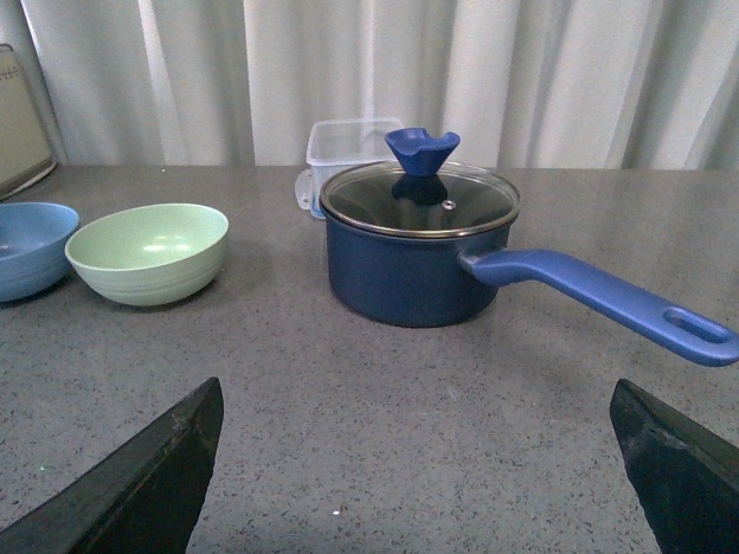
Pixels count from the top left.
Depth of the point at (117,192) from the viewer, in centimeters? Answer in JSON.
Answer: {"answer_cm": 67.0}
Can you tell how far the point at (187,453) is from the camera, in centimeters? Answer in JSON.
Answer: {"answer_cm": 8.2}
What's the length of the vector from the point at (187,453) to the point at (117,192), in centimeters? Answer in JSON.
Answer: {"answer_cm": 69.0}
Based on this photo, what's the distance between the point at (370,20) and the point at (678,33), in centimeters? Answer in JSON.
Answer: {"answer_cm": 45.8}
Quick sanity check: the point at (678,33) more than 100 centimetres out from the camera? Answer in JSON.
Answer: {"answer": false}
What's the z-distance of the point at (37,311) from the camera, in centimeters? Answer in JSON.
Answer: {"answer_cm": 41.1}
Give me the depth of the point at (370,20). Give it in centimeters. Answer in JSON.
Answer: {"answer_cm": 66.7}
What distance is the point at (45,30) from the camera at, in centimeters? Answer in JSON.
Answer: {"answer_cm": 66.8}
